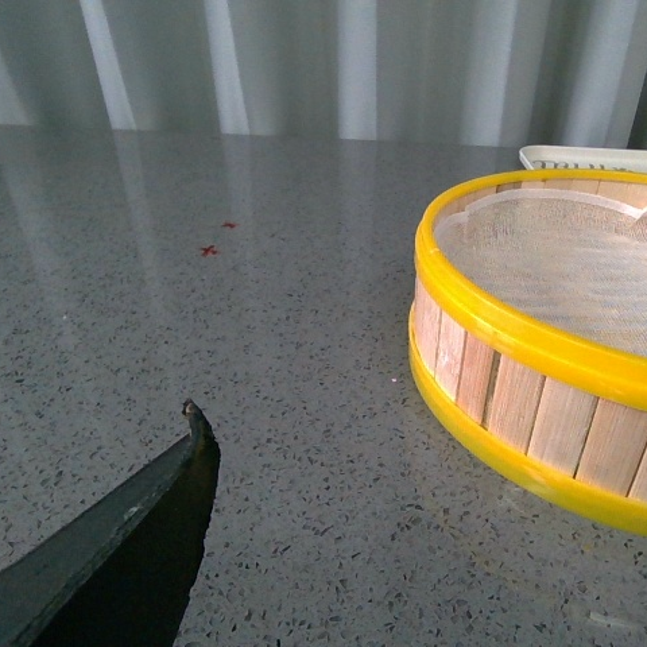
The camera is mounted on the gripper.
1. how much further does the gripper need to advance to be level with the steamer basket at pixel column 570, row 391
0.064 m along the approach axis.
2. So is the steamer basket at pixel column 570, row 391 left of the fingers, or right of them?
right
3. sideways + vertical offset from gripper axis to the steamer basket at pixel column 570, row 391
Go 0.048 m right and 0.035 m down.
